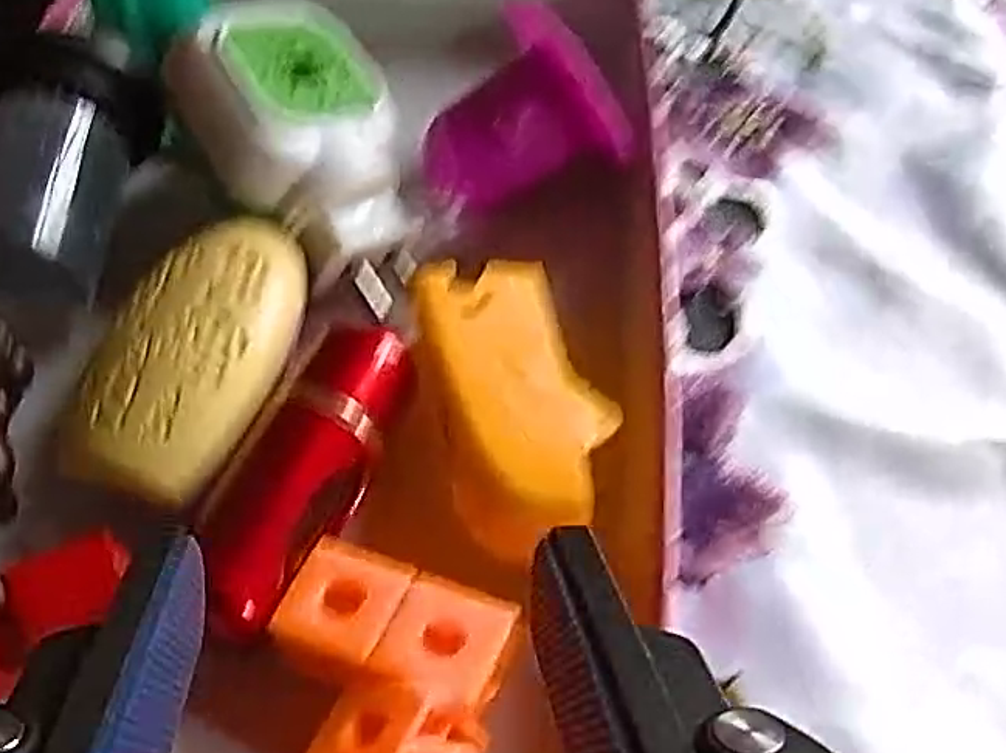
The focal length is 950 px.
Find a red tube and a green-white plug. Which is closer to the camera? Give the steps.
Red tube: pixel (316, 484), depth ≈ 17.8 cm
Green-white plug: pixel (295, 95), depth ≈ 22.6 cm
Compare the depths: 17.8 < 22.6
Closer to the camera: red tube
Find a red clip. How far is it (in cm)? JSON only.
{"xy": [22, 614], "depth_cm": 15.2}
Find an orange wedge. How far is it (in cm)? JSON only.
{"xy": [510, 406], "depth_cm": 18.1}
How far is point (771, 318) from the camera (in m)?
0.233
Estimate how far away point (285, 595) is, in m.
0.164
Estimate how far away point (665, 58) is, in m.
0.309
